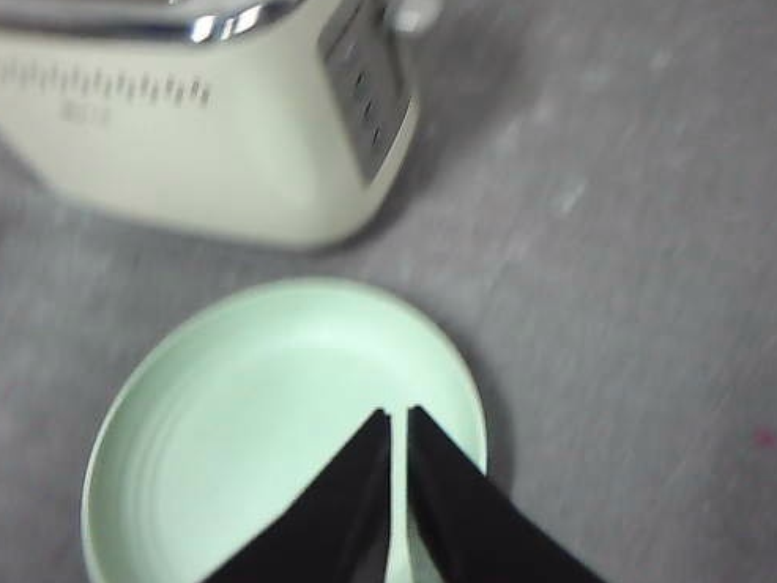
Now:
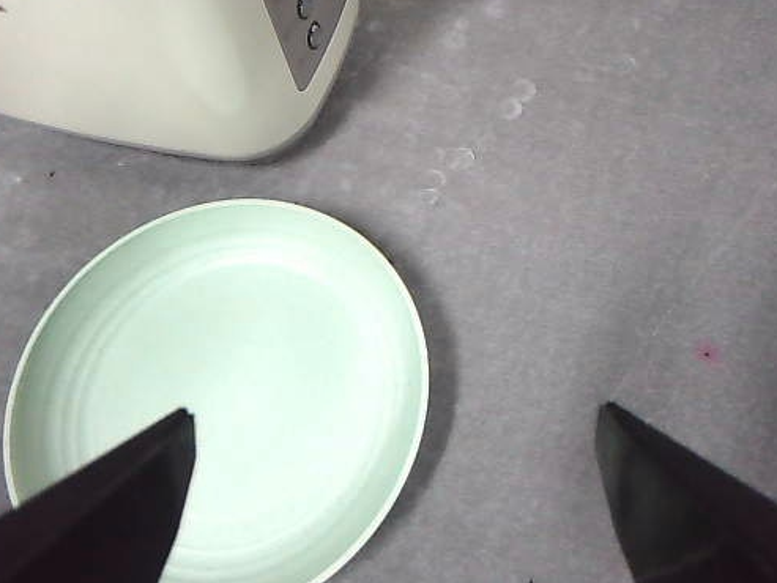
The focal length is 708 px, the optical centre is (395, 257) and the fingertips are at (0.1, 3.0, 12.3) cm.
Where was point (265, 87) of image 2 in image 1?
[333, 184]
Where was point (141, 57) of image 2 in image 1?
[225, 160]
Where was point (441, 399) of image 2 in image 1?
[500, 476]
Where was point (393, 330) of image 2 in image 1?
[451, 408]
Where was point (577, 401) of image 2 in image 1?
[635, 484]
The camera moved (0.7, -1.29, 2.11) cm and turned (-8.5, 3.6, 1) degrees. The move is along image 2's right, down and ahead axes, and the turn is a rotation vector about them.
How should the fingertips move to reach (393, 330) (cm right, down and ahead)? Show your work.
In image 1: (451, 408)
Lens distortion: small
Without the rotation = (451, 408) rotated by (8.5, -3.6, -1) degrees = (407, 300)
Parallax in y = 300 - 330 = -30 px
Pixels from centre = 300 - 257 = 43 px
Depth = (focal length * move down - pixels from centre * move ahead) / parallax = (708 * (-1.29) - 43 * 2.11) / (-30) = (-913.32 - 90.73) / (-30) = -1004.05 / (-30) = 33.5 cm
Right of the camera = (x - centre x) * depth / focal length = (393 - 395) * 33.5 / 708 = -0.1 cm
Down from the camera = (y - centre y) * depth / focal length = (330 - 257) * 33.5 / 708 = 3.5 cm
Offset = (right, down, depth) - fingertips = (-0.1, 3.5, 33.5) - (0.1, 3.0, 12.3) = (-0.2, 0.5, 21.2) cm
Between the fingers? no
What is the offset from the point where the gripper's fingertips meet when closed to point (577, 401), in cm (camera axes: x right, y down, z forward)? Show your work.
In image 1: (635, 484)
Lens distortion: small
Without the rotation = (635, 484) rotated by (8.5, -3.6, -1) degrees = (582, 366)
Parallax in y = 366 - 401 = -35 px
Pixels from centre = 366 - 257 = 109 px
Depth = (focal length * move down - pixels from centre * move ahead) / parallax = (708 * (-1.29) - 109 * 2.11) / (-35) = (-913.32 - 229.99) / (-35) = -1143.31 / (-35) = 32.7 cm
Right of the camera = (x - centre x) * depth / focal length = (577 - 395) * 32.7 / 708 = 8.4 cm
Down from the camera = (y - centre y) * depth / focal length = (401 - 257) * 32.7 / 708 = 6.7 cm
Offset = (right, down, depth) - fingertips = (8.4, 6.7, 32.7) - (0.1, 3.0, 12.3) = (8.3, 3.7, 20.4) cm
Between the fingers? no
